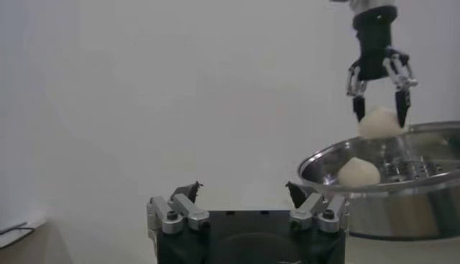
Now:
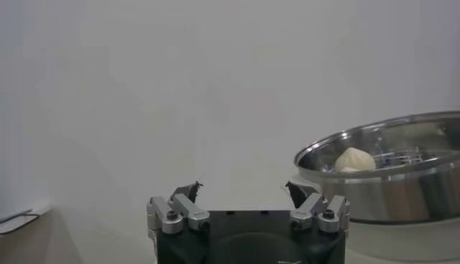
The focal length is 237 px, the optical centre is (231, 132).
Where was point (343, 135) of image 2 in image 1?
[346, 144]
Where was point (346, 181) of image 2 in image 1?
[351, 195]
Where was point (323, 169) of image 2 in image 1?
[325, 179]
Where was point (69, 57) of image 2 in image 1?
[67, 67]
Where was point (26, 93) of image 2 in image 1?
[24, 103]
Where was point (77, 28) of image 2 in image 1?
[76, 37]
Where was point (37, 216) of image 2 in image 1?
[32, 229]
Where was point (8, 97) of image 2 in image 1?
[5, 107]
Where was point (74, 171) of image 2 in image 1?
[71, 181]
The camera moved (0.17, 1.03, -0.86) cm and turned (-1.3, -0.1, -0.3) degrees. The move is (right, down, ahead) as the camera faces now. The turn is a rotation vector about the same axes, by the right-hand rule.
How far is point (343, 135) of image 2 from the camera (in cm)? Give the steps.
In image 1: (346, 144)
Lens distortion: small
Corrected for the turn = (346, 144) rotated by (1.3, 0.1, 0.3) degrees = (346, 139)
Shift in y = 139 - 135 = 4 px, too small to triangulate
Depth: about 51.4 cm
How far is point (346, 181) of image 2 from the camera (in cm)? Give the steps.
In image 1: (351, 195)
Lens distortion: small
Corrected for the turn = (351, 195) rotated by (1.3, 0.1, 0.3) degrees = (351, 190)
Shift in y = 190 - 181 = 9 px, too small to triangulate
Depth: about 31.0 cm
